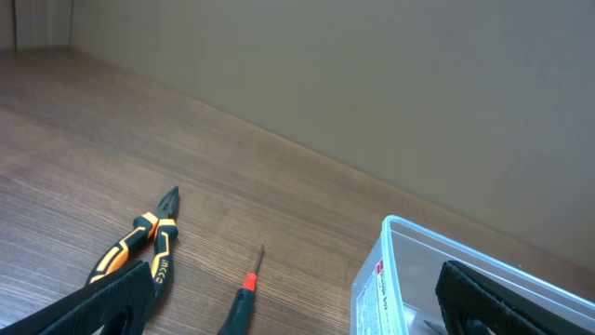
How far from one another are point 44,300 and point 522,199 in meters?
0.762

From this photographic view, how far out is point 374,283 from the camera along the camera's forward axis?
26.7cm

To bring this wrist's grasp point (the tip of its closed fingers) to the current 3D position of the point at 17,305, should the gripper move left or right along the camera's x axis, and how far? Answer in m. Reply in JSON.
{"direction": "left", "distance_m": 0.194}

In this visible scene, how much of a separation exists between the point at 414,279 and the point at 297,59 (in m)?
0.426

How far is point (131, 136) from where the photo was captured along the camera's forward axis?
1.410 feet

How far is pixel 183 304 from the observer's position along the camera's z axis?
0.253 meters

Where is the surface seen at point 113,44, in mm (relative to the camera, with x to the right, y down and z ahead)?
(-378, -253, 611)

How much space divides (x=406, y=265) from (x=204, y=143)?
348 mm

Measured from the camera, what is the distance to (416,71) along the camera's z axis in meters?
0.546

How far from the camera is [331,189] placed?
524mm

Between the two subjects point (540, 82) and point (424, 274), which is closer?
point (424, 274)

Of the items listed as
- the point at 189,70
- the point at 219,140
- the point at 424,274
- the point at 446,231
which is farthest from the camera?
the point at 189,70

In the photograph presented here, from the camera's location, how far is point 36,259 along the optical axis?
23.8 cm

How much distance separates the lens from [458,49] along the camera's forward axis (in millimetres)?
521

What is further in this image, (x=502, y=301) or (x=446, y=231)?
(x=446, y=231)

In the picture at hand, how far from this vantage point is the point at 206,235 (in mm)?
328

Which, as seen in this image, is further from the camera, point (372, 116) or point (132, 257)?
point (372, 116)

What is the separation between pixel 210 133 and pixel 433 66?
1.361 ft

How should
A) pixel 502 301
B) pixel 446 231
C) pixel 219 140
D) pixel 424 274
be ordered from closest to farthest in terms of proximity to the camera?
1. pixel 502 301
2. pixel 424 274
3. pixel 219 140
4. pixel 446 231

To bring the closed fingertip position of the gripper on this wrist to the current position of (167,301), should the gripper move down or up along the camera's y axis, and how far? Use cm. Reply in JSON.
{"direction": "down", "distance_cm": 7.7}

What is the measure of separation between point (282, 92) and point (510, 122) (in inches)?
17.16

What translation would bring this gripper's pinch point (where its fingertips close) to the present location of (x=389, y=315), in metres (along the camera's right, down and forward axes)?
(0.064, 0.070, 0.115)

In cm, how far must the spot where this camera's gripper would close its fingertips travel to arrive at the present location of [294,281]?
24.1

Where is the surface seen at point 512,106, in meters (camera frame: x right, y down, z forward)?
(0.390, -0.113, 0.546)

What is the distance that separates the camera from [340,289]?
33.5 cm

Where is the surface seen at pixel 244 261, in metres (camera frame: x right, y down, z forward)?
(-0.057, 0.098, 0.318)

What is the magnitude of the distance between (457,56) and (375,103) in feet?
0.527
